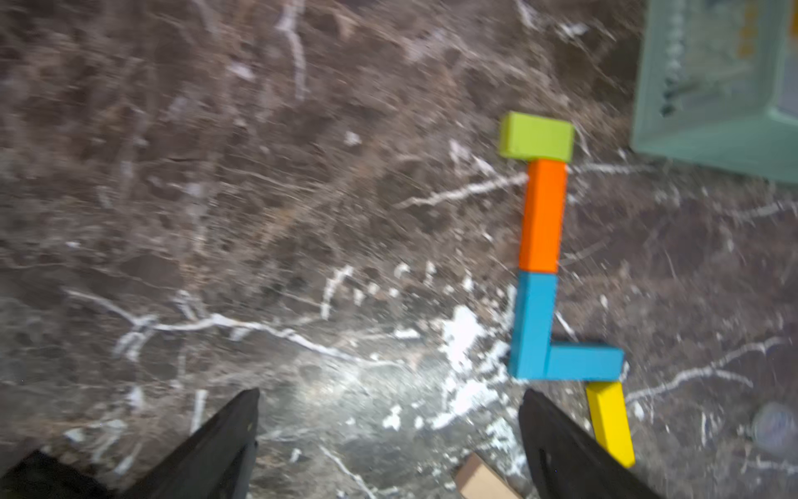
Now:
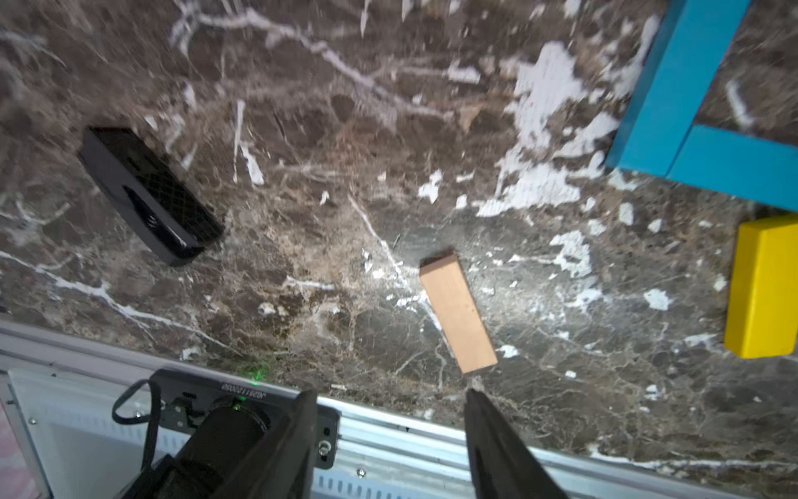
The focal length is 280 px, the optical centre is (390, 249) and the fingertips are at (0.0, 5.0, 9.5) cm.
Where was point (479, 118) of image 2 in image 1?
[422, 359]
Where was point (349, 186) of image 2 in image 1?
[320, 438]
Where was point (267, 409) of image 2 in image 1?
out of view
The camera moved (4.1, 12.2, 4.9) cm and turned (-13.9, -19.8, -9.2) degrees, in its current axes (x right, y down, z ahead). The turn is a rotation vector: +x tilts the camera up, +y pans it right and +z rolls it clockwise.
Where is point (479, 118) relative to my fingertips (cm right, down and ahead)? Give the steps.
Match in image 1: (422, 359)
Lens distortion: small, but non-square pixels can throw off triangulation
Estimated depth ≈ 18.5 cm
Right of the camera ≈ 5.9 cm
Down from the camera ≈ -8.1 cm
From the fingertips = (right, down, depth) - fingertips = (5.9, -8.1, 18.5) - (0.0, 5.0, 9.5) = (5.9, -13.1, 9.0) cm
Would the fingertips close on that exact spot? no
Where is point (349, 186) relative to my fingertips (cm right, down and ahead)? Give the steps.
Match in image 1: (320, 438)
Lens distortion: small, but non-square pixels can throw off triangulation
Estimated depth ≈ 20.9 cm
Right of the camera ≈ -3.1 cm
Down from the camera ≈ -4.4 cm
From the fingertips = (right, down, depth) - fingertips = (-3.1, -4.4, 20.9) - (0.0, 5.0, 9.5) = (-3.1, -9.4, 11.4) cm
Would the fingertips close on that exact spot? no
